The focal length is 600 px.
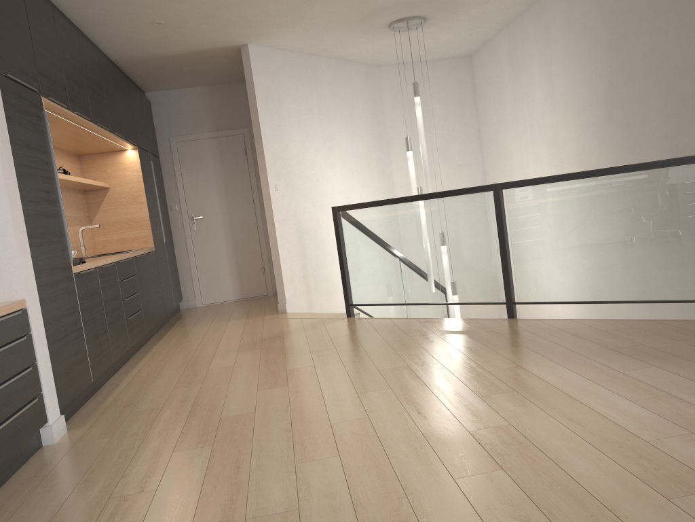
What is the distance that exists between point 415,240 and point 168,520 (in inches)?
127

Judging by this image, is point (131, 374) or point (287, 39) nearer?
point (131, 374)

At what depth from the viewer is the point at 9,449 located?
8.57 ft

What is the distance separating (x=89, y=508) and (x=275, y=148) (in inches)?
174

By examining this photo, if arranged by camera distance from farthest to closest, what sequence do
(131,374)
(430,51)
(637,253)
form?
(430,51) → (131,374) → (637,253)

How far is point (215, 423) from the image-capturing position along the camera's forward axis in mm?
3016

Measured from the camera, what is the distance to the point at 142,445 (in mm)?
2847

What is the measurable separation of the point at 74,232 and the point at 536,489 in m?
5.01

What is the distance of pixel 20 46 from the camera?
11.2ft

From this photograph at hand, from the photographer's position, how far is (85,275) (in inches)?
156

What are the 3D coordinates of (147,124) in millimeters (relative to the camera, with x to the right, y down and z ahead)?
(-2310, -1573, 6956)

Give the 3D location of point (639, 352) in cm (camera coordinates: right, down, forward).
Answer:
(156, 49, 322)

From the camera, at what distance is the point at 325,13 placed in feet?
17.5

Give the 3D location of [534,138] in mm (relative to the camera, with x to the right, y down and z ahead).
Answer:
(1970, -1283, 6340)

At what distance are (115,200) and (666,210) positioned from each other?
16.6 ft

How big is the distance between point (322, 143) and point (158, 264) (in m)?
2.21

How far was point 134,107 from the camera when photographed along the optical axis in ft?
20.9

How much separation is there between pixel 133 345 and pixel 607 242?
3.79m

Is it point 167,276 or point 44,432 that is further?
point 167,276

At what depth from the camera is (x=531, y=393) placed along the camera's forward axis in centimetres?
282

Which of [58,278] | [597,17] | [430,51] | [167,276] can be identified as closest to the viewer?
[58,278]

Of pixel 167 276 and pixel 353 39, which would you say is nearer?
pixel 353 39

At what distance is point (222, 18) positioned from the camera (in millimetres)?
5084
